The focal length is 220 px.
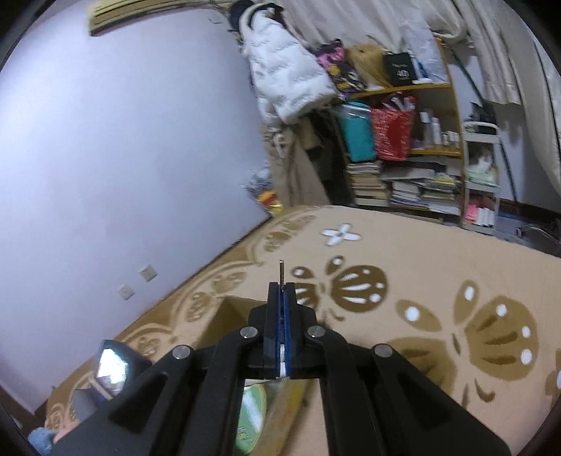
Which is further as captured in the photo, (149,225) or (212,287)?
(149,225)

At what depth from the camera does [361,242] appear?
18.79 inches

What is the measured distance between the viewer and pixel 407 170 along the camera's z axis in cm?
96.9

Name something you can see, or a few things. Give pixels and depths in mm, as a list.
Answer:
- white padded jacket (284,77): 746 mm

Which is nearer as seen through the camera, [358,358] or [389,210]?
[358,358]

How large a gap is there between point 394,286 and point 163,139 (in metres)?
1.307

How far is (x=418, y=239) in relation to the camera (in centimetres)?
41.1

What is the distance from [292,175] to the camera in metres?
1.271

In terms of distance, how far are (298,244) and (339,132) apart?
2.647 feet

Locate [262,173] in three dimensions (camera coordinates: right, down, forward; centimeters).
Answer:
(-11.3, -39.3, 138.3)

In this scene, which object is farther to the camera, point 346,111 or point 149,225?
point 149,225

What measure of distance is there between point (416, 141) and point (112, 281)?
1.855 m

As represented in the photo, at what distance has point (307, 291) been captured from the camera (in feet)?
1.363

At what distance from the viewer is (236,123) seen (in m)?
1.285

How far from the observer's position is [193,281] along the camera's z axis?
0.606 m

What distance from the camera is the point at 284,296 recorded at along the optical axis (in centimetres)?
11.0

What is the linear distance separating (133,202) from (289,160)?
0.952 metres

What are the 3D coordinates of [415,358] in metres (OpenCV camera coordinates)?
(0.198, 0.183, 0.230)
